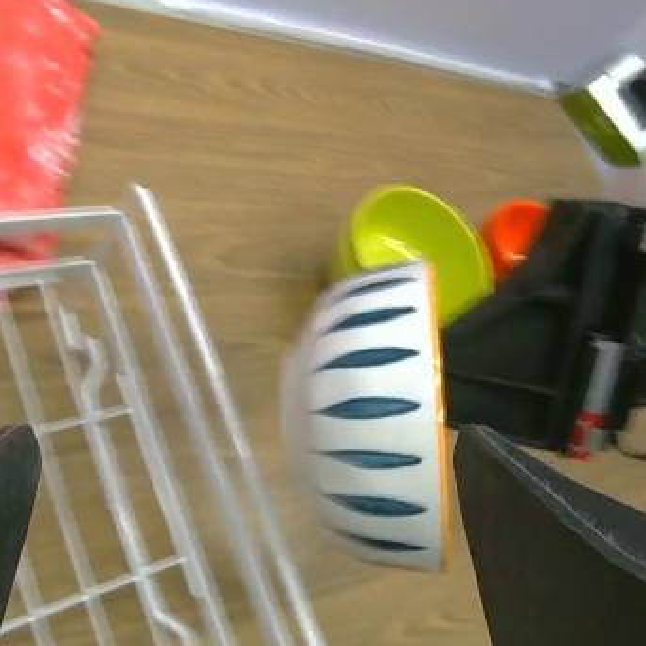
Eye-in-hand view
**the white bowl at pixel (360, 400) vs the lime green bowl at pixel (398, 224), which is further away
A) the white bowl B) the lime green bowl**
B) the lime green bowl

**How long is the white bowl at pixel (360, 400) in actual size?
A) 3.7 cm B) 9.5 cm C) 6.0 cm D) 15.1 cm**
B) 9.5 cm

**What is the distance between the lime green bowl at pixel (398, 224) and the white bowl at pixel (360, 400), measured point to point?
A) 36.7 cm B) 15.2 cm C) 23.6 cm**
A) 36.7 cm

